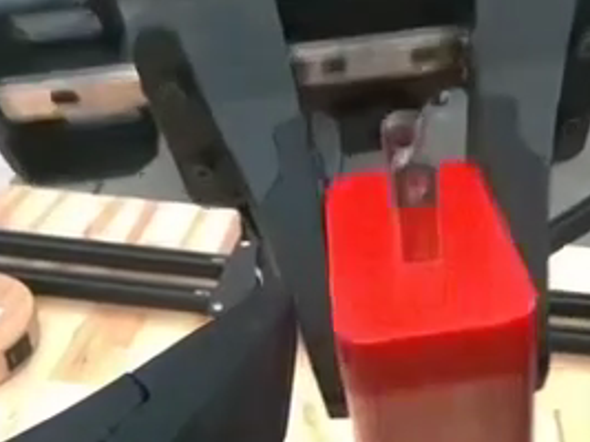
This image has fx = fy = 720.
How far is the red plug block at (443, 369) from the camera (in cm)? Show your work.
Actual size ≈ 2.6 cm
Edge pixels: (345, 381), (536, 359)
Size in pixels = √((536 − 345)² + (381 − 359)²) = 192 px
Distance = focal length × actual size / size in pixels = 720 × 2.6 / 192 = 9.8 cm
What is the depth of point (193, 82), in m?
0.14
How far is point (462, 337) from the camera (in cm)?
9.4
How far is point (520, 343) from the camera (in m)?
0.10
